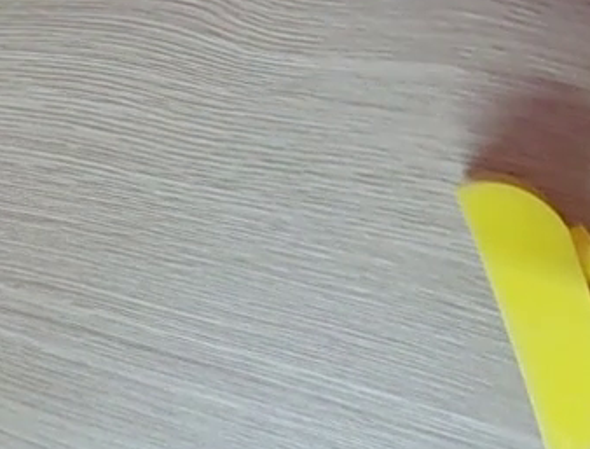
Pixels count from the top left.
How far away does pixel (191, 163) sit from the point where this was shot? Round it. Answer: roughly 0.19 metres
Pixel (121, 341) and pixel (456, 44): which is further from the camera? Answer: pixel (121, 341)
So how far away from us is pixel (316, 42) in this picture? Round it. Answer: roughly 0.18 metres
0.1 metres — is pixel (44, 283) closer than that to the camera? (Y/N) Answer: N
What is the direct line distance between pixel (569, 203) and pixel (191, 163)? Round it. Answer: roughly 0.10 metres
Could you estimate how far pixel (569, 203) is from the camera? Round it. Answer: roughly 0.17 metres
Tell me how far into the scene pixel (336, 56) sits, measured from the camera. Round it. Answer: roughly 0.18 metres
